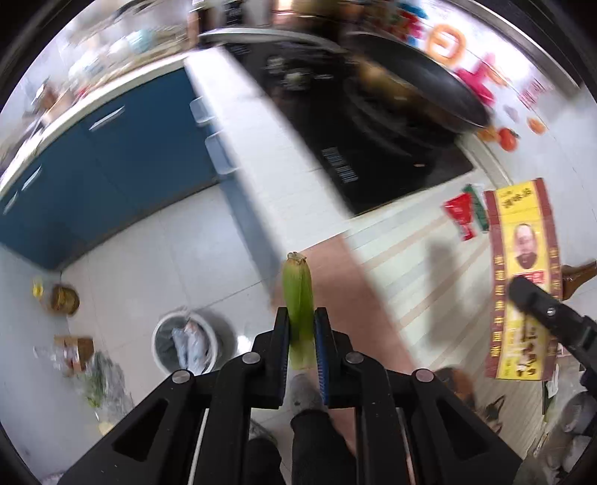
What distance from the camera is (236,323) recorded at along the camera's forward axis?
962 mm

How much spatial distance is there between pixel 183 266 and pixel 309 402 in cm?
85.8

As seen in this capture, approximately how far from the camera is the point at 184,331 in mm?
746

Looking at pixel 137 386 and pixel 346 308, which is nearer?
pixel 346 308

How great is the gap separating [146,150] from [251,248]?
0.665m

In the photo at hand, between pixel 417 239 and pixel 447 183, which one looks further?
pixel 447 183

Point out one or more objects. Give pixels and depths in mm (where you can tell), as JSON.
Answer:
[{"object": "dark frying pan", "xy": [422, 93]}, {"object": "black glass cooktop", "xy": [373, 164]}, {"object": "white bench", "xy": [269, 149], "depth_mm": 354}, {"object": "grey liner", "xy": [164, 345], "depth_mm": 695}, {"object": "flat yellow-and-maroon cardboard box", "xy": [507, 255]}]

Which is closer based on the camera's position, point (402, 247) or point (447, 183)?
point (402, 247)

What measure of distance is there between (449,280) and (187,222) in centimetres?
115.9

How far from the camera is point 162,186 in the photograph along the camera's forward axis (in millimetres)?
896

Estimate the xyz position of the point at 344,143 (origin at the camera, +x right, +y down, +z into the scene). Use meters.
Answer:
(0.078, -0.199, 0.379)

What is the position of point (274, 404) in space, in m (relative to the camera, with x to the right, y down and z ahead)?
(-0.010, 0.053, 0.067)

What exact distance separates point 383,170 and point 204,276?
91.7 centimetres

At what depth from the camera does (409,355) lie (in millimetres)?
267

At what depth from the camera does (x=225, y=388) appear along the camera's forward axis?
0.205ft

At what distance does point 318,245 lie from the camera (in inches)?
11.91

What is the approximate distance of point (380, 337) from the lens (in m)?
0.271

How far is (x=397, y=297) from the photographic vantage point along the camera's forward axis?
293 millimetres
